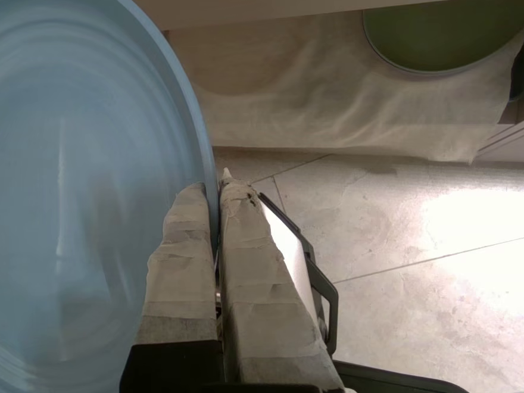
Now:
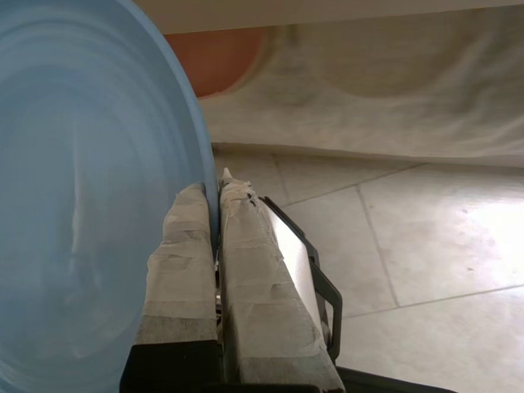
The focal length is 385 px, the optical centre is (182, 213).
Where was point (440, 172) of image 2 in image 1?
[343, 162]
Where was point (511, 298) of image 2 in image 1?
[405, 275]
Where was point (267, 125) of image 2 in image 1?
hidden
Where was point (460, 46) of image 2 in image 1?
[295, 50]
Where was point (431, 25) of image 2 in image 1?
[272, 32]
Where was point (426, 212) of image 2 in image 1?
[333, 200]
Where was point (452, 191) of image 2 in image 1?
[354, 179]
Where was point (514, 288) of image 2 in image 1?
[407, 267]
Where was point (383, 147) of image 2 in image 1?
[257, 139]
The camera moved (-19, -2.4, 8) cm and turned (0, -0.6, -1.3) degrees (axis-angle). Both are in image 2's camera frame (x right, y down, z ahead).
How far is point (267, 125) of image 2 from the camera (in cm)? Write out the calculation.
Match in image 1: hidden, so can't triangulate
Depth ≈ 66.3 cm
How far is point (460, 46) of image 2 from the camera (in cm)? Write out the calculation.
Match in image 1: (295, 50)
Lens distortion: small
Corrected for the turn = (295, 50) rotated by (0, 0.6, 1.3) degrees = (303, 52)
Parallax in x = 303 − 460 = -157 px
Pixels from centre = 303 − 182 = 121 px
Depth = (focal length × move right − pixels from centre × move ahead) ÷ parallax = (385 × (-19) − 121 × 8) ÷ (-157) = (-7315 − 968) ÷ (-157) = -8283 ÷ (-157) = 52.8 cm
